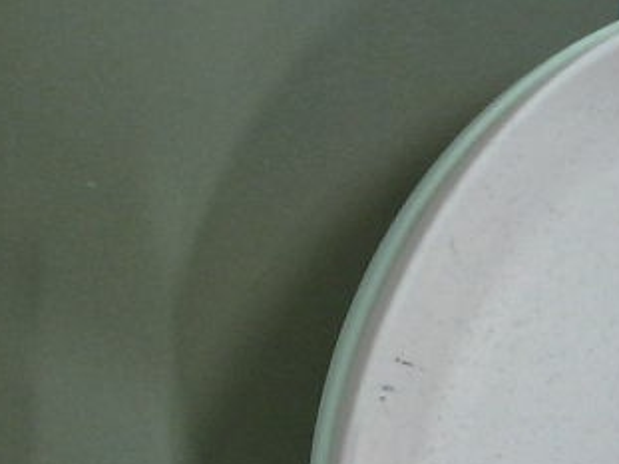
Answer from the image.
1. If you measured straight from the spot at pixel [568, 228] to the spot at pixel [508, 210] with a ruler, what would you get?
Around 2.3 cm.
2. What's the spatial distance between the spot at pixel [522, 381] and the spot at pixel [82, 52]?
Somewhere around 12.5 cm.
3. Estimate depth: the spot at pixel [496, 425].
Roughly 22.1 cm.
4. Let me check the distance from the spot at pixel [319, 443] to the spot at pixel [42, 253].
The distance is about 6.7 cm.
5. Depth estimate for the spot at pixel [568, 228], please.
Maybe 22.0 cm.
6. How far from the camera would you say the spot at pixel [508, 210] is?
Its depth is about 20.6 cm.
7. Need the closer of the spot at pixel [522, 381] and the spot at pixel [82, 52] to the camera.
The spot at pixel [82, 52] is closer to the camera.
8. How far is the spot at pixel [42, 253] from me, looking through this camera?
Maybe 18.7 cm.
